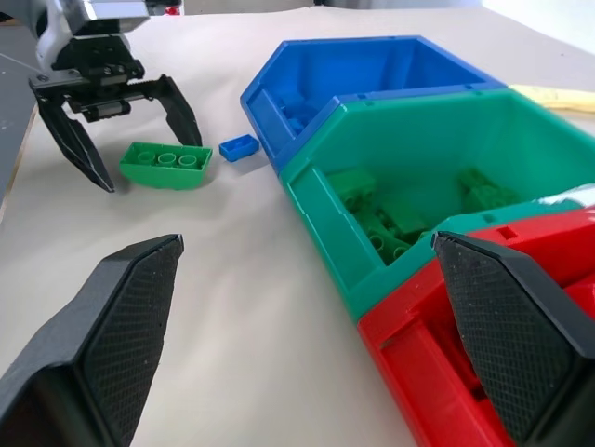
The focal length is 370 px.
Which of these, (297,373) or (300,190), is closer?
(297,373)

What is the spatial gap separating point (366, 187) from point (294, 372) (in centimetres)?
12.5

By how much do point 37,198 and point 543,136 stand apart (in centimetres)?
35.2

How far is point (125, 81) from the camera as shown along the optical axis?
27.6cm

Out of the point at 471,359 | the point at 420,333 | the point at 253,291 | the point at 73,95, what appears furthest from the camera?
the point at 73,95

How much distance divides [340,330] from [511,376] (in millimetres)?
134

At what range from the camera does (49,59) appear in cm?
25.4

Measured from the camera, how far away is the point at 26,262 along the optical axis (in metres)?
0.22

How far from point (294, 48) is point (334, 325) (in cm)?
23.1

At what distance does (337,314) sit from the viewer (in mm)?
207

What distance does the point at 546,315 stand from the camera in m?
0.06

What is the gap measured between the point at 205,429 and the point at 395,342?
0.302ft

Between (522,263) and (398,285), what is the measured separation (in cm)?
9.4

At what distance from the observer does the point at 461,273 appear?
0.09 metres

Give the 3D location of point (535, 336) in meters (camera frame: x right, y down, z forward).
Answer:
(0.042, 0.020, 0.064)

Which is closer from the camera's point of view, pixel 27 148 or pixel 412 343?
pixel 412 343

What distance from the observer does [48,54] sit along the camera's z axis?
0.25 metres

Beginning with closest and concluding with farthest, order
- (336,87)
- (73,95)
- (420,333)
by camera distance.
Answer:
(420,333)
(73,95)
(336,87)

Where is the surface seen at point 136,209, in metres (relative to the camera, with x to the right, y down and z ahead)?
(-0.112, -0.009, 0.261)

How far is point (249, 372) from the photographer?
18.1 centimetres

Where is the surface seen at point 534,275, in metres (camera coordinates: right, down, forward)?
(0.047, 0.010, 0.071)

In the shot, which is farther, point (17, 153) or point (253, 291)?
point (17, 153)

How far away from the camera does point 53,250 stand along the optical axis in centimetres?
23.0
